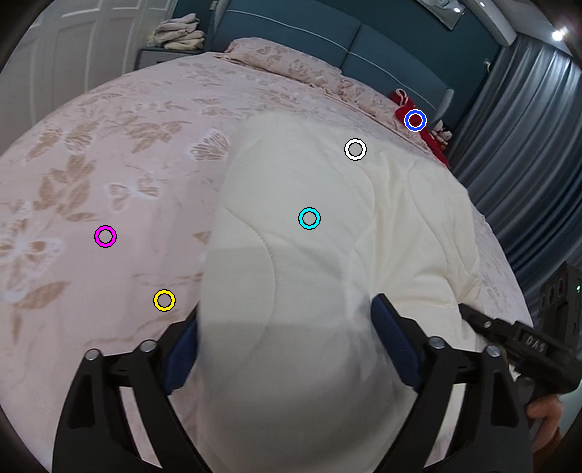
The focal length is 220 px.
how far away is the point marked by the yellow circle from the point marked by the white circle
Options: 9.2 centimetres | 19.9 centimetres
19.9 centimetres
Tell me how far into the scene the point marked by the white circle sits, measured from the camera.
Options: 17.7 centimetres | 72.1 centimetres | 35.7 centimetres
17.7 centimetres
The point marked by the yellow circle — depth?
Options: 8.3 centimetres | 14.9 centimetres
14.9 centimetres
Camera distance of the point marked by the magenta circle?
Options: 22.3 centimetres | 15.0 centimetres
15.0 centimetres
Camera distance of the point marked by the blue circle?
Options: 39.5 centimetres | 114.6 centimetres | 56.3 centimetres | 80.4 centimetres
114.6 centimetres
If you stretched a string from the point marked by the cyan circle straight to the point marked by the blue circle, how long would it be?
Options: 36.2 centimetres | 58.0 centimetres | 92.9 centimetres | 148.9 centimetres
148.9 centimetres
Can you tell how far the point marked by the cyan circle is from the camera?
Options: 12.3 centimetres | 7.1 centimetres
12.3 centimetres
